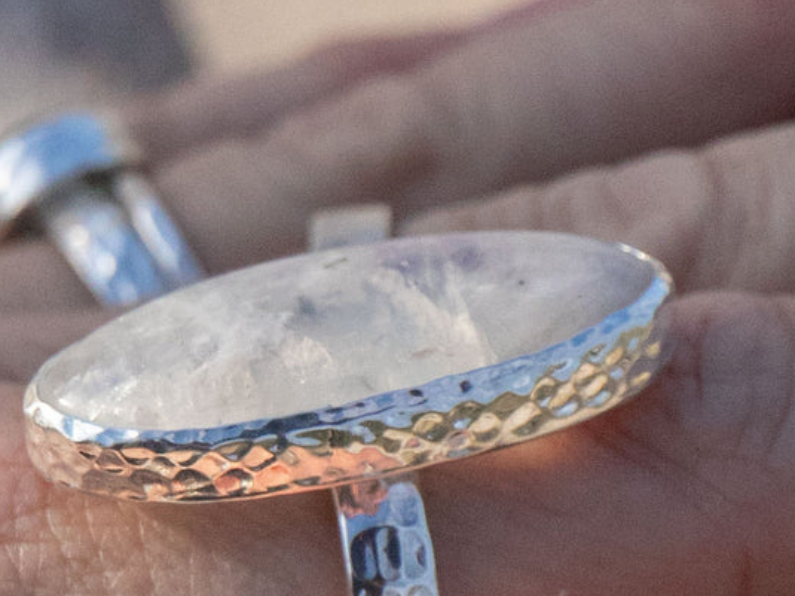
Q: Range to the oval gemstone (centimeters)? Return JSON.
A: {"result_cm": 13.9}
Q: Tell me the actual length of the hammered silver bezel. In centimeters, please. Return JSON.
A: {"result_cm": 3.4}
Q: Do you think the blurred silver ring seen at (82, 205) or the hammered silver bezel is closer to the camera? Return JSON.
A: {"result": "hammered silver bezel"}
Q: real length of the oval gemstone (centimeters)? Return JSON.
A: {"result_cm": 3.6}
